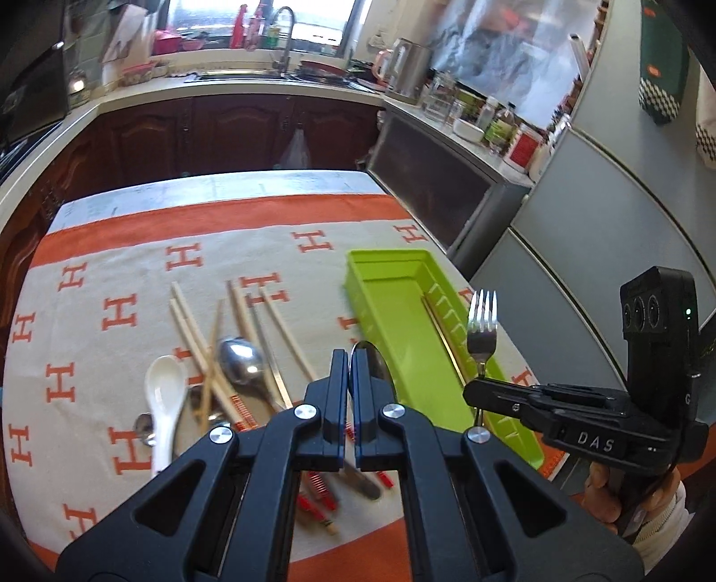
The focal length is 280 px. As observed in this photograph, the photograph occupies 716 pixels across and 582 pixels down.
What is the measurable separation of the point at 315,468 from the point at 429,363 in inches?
9.44

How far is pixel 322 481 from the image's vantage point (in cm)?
17.7

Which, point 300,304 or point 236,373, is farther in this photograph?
point 300,304

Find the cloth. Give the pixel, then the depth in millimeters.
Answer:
[134,251], 273 millimeters

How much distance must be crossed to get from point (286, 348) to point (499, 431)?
24.2cm

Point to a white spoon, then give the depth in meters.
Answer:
(164, 394), 0.185 meters

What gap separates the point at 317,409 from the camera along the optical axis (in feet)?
0.264

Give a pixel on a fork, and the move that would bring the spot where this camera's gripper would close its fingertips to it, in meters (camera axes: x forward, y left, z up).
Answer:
[482, 327], offset (0.031, -0.085, 0.005)

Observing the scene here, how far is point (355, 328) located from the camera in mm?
293

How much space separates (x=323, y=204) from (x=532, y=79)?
98.5 cm

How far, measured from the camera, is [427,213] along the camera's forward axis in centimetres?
88.0

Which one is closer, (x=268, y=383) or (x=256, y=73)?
(x=268, y=383)

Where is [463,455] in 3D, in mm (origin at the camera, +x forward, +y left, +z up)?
(62, -32, -50)

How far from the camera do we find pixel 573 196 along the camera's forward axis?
0.461 metres

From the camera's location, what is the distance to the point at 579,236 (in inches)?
18.38

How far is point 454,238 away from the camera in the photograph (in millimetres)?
796

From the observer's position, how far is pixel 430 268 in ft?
1.126

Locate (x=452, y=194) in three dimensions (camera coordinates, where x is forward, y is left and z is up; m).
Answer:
(0.779, -0.312, 0.266)

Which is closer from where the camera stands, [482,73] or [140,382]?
[140,382]

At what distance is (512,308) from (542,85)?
83.0 centimetres

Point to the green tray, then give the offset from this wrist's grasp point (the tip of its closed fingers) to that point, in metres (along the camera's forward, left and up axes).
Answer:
(403,314), offset (0.193, -0.063, -0.005)
